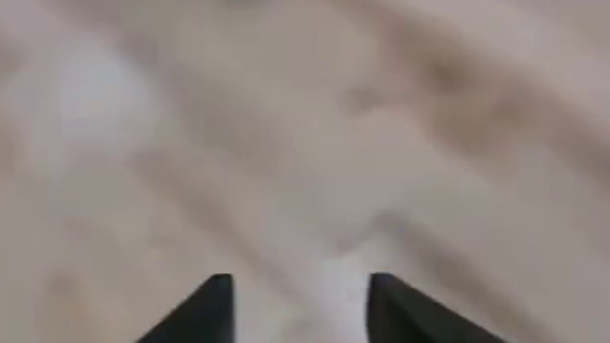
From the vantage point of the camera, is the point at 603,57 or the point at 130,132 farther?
the point at 130,132

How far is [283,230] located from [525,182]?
0.464 ft

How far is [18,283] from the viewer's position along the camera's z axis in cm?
40.0

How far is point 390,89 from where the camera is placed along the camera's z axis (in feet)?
1.165

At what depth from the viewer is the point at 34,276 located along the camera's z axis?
39.8 centimetres

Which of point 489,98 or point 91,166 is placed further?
point 91,166

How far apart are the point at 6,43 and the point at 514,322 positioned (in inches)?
15.85

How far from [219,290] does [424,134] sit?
26.8 centimetres

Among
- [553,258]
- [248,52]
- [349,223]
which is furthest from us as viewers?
[248,52]

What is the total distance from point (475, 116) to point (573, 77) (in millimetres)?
54

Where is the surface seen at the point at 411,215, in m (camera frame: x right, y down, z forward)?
(0.061, 0.026, 0.342)

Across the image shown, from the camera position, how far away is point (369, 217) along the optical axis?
1.141 ft

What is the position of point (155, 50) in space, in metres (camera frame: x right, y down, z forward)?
(-0.104, -0.083, 0.397)

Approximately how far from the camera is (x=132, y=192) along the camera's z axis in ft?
1.271

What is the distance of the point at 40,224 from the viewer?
402mm

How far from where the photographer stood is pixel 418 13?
357 mm

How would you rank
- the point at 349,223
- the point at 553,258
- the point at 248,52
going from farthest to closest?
the point at 248,52 → the point at 349,223 → the point at 553,258

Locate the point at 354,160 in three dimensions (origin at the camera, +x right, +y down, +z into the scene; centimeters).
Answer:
(2.9, -0.6, 35.4)

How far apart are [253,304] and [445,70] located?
0.182 meters

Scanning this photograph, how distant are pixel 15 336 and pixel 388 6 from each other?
0.341 meters

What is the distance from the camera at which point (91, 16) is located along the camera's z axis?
413 mm

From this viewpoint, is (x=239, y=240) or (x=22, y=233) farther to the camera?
(x=22, y=233)

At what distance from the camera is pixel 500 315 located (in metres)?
0.324
